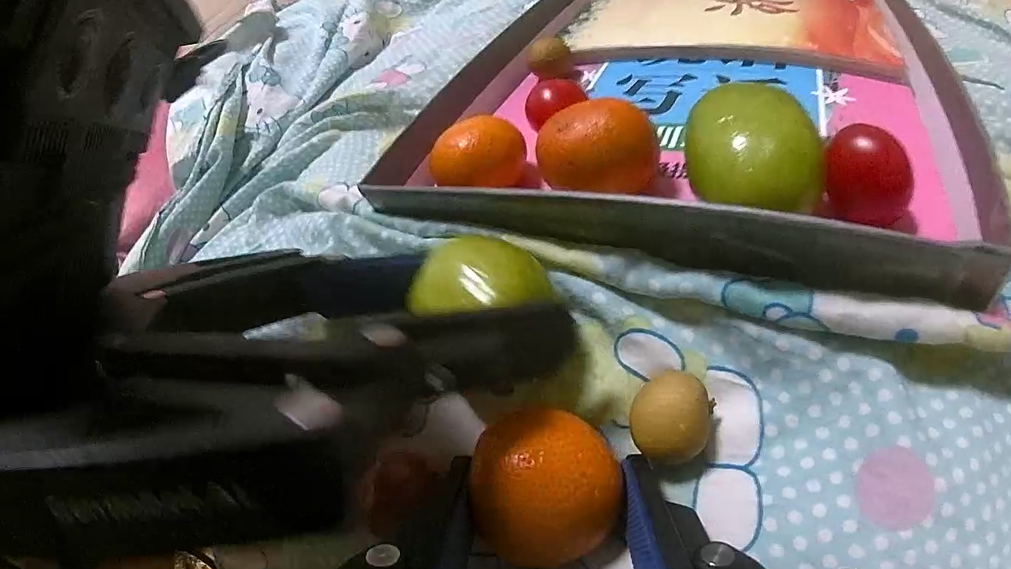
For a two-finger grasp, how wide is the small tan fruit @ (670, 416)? I'd estimate 2.2 cm.
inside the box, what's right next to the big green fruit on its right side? A shiny red round fruit is next to it on the right.
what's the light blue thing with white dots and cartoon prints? a bedsheet or blanket
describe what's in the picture A wrist view of gripper jaws around an orange fruit on a patterned cloth, with a blurry black robot arm at left and a shallow box of assorted fruit behind.
